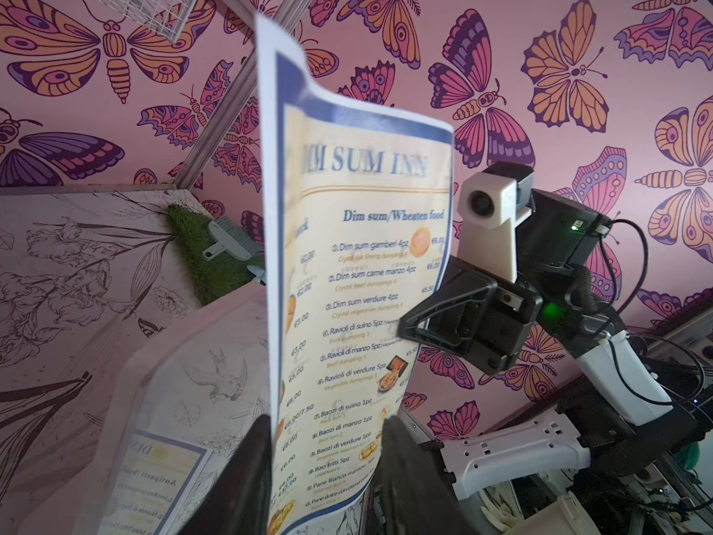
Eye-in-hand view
The spot at <327, 214> is at a depth of 11.8 centimeters.
The spot at <654, 276> appears at a camera distance of 67.2 centimeters.
The spot at <553, 273> lies at roughly 31.7 centimeters from the camera.
Measured from the camera, the spot at <507, 261> is 25.2 centimeters away.
